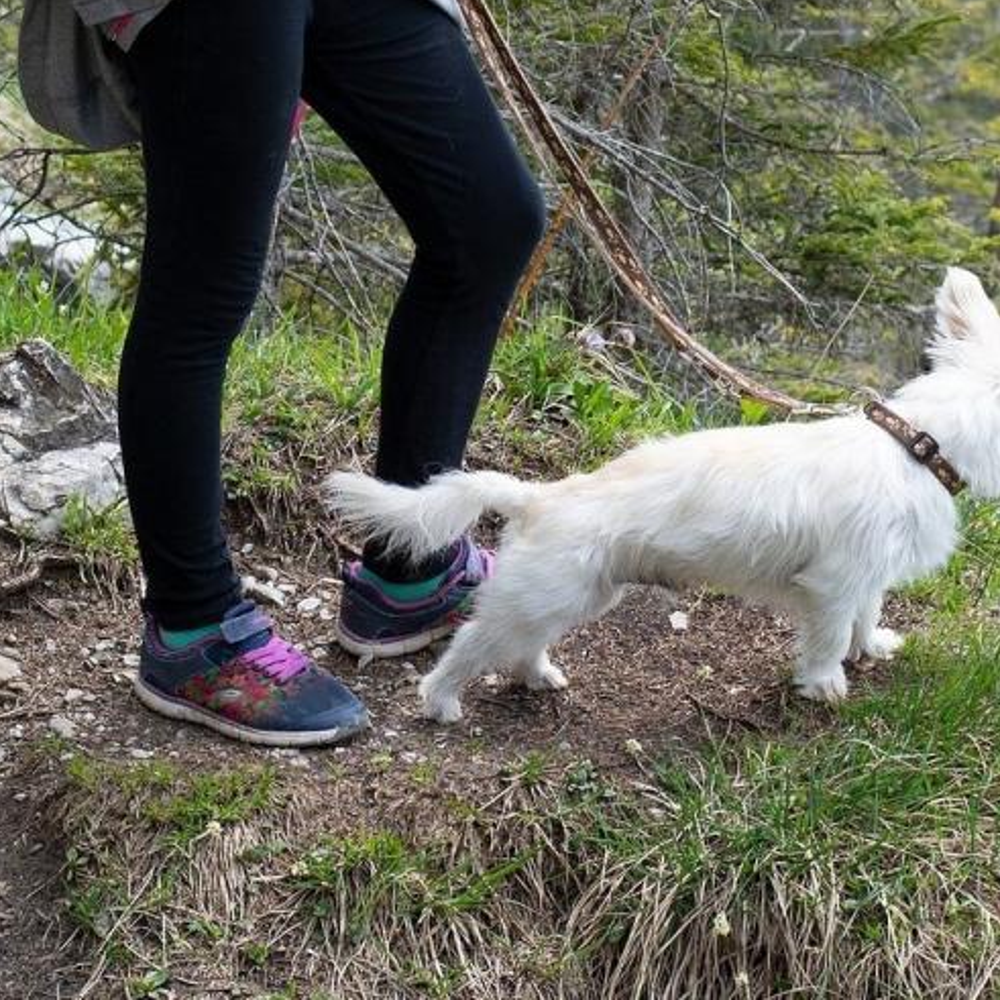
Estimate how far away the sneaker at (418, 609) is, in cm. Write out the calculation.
Opposite edges: (338, 607), (487, 577)
Actual span across the line of sight ≈ 34.9 cm
Span in pixels = sqrt((487 - 338)^2 + (607 - 577)^2) = 152 px
Focal length ≈ 1580 px
Distance from the camera = focal length * actual span / span in pixels = 1580 * 34.9 / 152 = 362.8 cm
